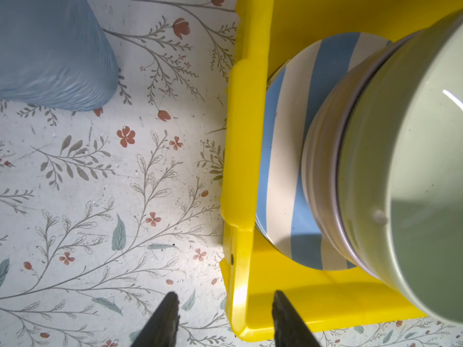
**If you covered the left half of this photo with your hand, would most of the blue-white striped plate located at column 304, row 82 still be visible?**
yes

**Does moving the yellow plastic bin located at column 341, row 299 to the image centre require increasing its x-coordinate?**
no

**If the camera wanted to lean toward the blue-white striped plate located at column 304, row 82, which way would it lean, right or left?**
right

